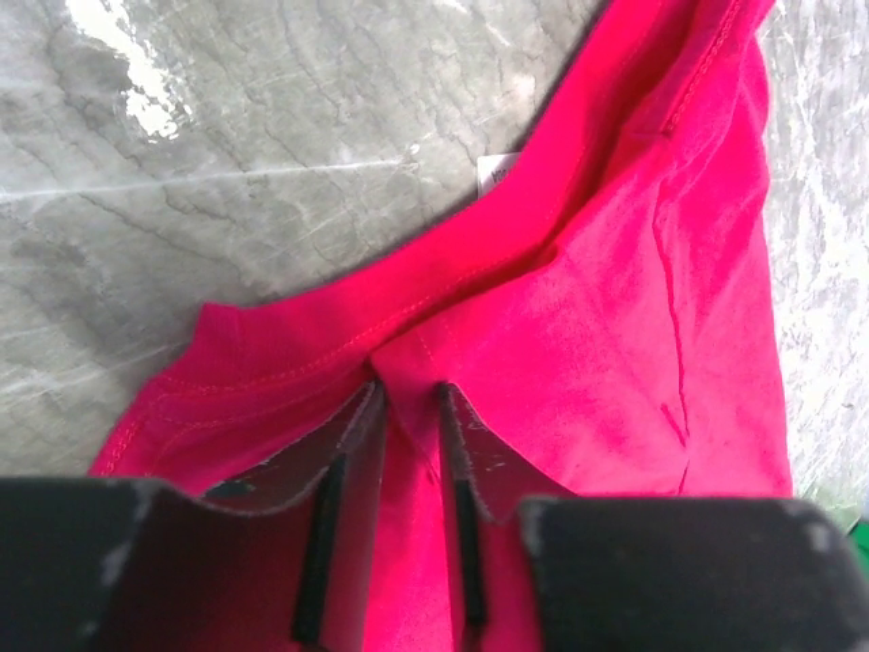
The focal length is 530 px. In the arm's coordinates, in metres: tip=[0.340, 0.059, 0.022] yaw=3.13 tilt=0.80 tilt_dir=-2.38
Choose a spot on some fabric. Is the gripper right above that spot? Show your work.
Fabric: pixel (592, 304)
Where the gripper would land: (410, 392)
Error right in the picture ≈ 0.068 m
Error up in the picture ≈ 0.015 m
Picture right, in the arm's axes = (cos(yaw), sin(yaw)) = (cos(3.13), sin(3.13)) = (-1.000, 0.012)
Picture up, in the arm's axes = (-sin(yaw), cos(yaw)) = (-0.012, -1.000)
Move = error right · picture right + error up · picture up = 0.068 · (-1.000, 0.012) + 0.015 · (-0.012, -1.000) = (-0.068, -0.014) m
Target = tip + move = (0.340, 0.059) + (-0.068, -0.014) = (0.272, 0.045) m
Length of the move = √((-0.068)² + (-0.014)²) = 0.069 m
Lined up (within 0.02 m)? 0.069 ≥ 0.02, so no
